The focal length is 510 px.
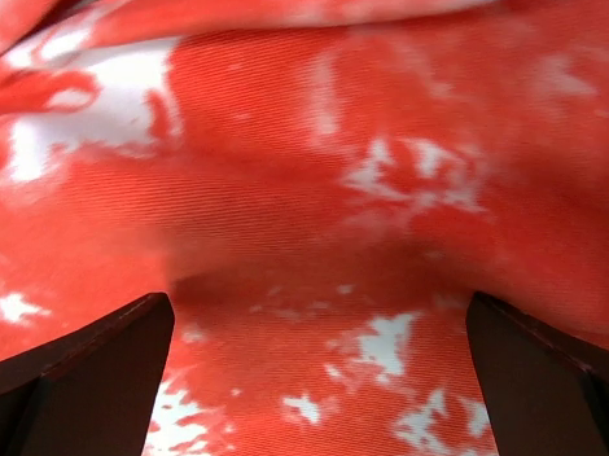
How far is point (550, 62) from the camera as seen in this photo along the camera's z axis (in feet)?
0.393

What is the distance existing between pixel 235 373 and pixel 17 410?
91 mm

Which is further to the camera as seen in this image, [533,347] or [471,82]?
[471,82]

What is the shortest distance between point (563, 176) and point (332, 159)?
0.196 feet

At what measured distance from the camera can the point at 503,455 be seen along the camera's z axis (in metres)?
0.119

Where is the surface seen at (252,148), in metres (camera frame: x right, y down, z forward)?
(-0.015, -0.022, 0.144)

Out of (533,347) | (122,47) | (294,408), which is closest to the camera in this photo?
(533,347)

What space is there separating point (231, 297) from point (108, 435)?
0.058 meters

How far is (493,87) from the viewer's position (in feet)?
0.410

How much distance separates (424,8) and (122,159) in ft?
0.303

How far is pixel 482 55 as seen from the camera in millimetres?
123

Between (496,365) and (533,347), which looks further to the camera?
(496,365)

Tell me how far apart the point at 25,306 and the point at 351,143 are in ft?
0.396

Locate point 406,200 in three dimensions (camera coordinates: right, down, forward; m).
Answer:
(0.028, -0.008, 0.139)

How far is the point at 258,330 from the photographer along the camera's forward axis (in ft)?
0.521

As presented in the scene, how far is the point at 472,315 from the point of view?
0.142 metres

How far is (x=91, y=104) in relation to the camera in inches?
5.85

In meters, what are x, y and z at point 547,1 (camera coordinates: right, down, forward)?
(0.056, -0.052, 0.116)

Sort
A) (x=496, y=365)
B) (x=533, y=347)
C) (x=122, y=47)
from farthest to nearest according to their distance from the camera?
(x=122, y=47), (x=496, y=365), (x=533, y=347)

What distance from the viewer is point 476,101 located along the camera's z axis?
0.127m

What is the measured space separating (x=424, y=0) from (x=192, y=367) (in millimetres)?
124

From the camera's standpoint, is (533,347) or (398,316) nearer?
(533,347)

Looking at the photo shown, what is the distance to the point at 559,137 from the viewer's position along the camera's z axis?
0.125 metres
